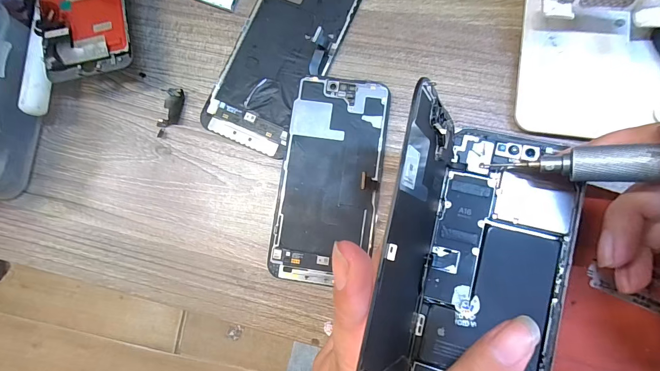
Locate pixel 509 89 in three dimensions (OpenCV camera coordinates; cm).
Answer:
(12.4, -6.6, 23.0)

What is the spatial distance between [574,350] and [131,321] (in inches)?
44.85

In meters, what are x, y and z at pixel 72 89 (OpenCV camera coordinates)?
(-0.200, -0.075, 0.258)

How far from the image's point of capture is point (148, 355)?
0.97 meters

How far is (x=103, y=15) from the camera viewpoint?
229 millimetres

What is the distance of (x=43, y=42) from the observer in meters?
0.23

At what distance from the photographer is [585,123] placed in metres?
0.21

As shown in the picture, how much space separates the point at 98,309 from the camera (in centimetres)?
100.6

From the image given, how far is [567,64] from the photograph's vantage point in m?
0.22

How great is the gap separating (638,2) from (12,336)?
1524 mm

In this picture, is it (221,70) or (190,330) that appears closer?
(221,70)

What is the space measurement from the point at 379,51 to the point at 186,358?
1.03m

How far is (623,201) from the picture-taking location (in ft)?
0.51

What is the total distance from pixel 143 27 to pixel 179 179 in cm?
12.8

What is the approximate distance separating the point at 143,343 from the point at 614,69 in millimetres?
1185

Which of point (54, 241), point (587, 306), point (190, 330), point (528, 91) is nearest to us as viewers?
point (587, 306)

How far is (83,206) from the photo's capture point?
246 millimetres

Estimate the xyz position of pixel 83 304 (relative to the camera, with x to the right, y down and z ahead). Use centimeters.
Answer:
(-75.7, 36.6, 101.7)

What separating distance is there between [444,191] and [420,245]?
3.4 cm

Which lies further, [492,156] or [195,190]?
[195,190]

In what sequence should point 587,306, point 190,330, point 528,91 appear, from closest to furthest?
1. point 587,306
2. point 528,91
3. point 190,330

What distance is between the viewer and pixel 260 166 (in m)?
0.24
